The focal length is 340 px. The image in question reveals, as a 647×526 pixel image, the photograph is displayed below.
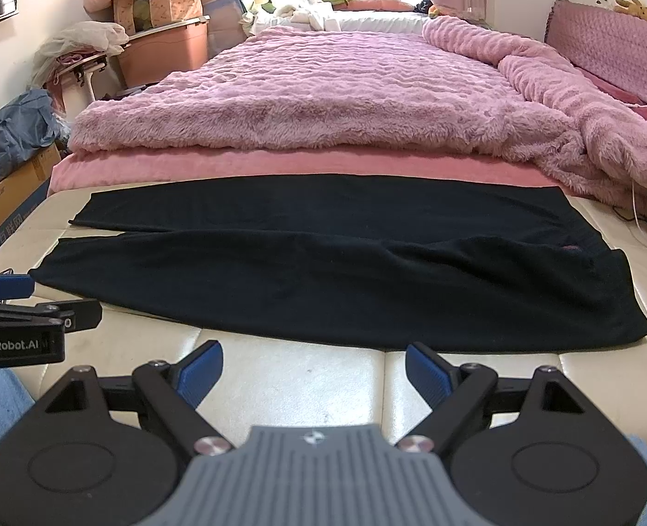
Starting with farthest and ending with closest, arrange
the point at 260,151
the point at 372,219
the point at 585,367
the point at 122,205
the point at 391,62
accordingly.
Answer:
1. the point at 391,62
2. the point at 260,151
3. the point at 122,205
4. the point at 372,219
5. the point at 585,367

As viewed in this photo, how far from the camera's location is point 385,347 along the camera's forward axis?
0.326 m

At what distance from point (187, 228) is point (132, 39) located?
1716 mm

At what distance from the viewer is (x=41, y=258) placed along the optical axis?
458 mm

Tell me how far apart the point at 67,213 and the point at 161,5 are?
1.499m

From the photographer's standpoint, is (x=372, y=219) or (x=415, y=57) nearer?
(x=372, y=219)

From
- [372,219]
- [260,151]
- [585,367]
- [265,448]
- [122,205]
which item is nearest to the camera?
[265,448]

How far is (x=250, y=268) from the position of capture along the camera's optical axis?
403 millimetres

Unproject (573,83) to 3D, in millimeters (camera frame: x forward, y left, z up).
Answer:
(564, -595, 427)

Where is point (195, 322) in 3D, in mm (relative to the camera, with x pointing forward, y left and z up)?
(354, 141, -65)

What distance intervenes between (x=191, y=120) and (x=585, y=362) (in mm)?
755

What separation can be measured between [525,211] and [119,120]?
81.8cm

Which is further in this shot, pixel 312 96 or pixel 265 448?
pixel 312 96

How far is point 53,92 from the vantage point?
1075 mm

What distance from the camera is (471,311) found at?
343mm

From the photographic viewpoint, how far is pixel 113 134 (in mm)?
619

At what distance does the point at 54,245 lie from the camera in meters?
0.483

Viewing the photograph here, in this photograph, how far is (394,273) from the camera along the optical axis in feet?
1.241

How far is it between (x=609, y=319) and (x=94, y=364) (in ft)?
2.022

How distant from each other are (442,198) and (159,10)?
1827 millimetres

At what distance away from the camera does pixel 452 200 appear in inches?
19.29

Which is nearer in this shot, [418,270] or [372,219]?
[418,270]

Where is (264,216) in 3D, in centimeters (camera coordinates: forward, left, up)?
(47.6, 8.4, 6.6)
